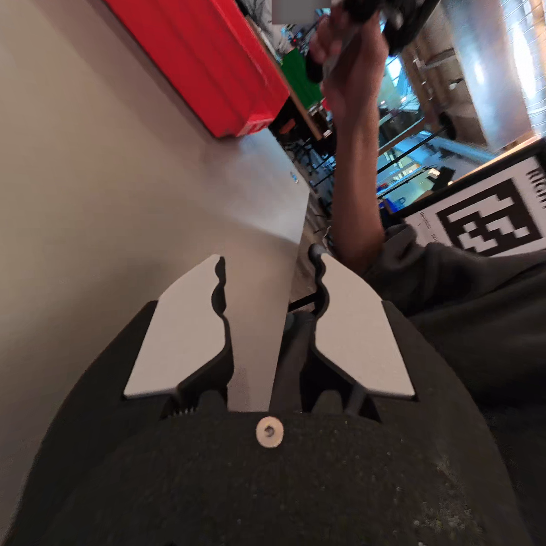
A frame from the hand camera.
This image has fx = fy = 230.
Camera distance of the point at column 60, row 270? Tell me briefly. The point at column 60, row 270 is at a depth of 12.2cm.
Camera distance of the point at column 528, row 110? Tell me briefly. The point at column 528, row 110 is at a depth of 272.8cm.
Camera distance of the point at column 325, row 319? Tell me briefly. The point at column 325, row 319 is at a depth of 8.2cm.
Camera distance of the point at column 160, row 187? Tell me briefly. The point at column 160, row 187 is at a depth of 20.6cm.
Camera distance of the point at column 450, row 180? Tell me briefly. The point at column 450, row 180 is at a depth of 204.0cm.
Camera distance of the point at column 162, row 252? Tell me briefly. The point at column 162, row 252 is at a depth of 17.7cm.
